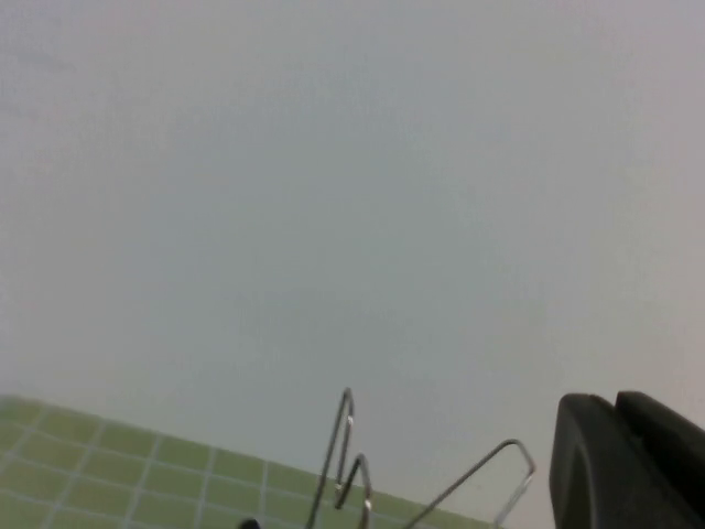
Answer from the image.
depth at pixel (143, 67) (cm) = 51.1
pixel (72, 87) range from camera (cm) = 50.8
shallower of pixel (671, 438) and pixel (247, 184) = pixel (671, 438)
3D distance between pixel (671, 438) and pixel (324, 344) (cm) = 51.9
